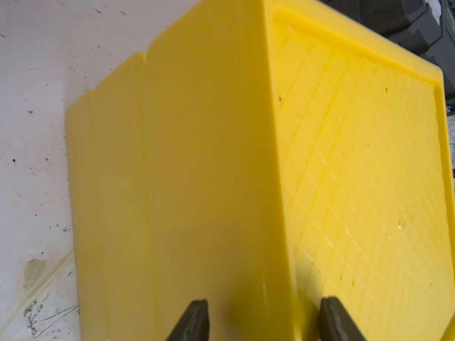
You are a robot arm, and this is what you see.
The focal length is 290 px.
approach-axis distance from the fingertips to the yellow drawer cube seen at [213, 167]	18 mm
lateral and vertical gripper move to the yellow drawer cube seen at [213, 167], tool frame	left by 17 mm, up by 43 mm
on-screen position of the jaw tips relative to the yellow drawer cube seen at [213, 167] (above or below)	below
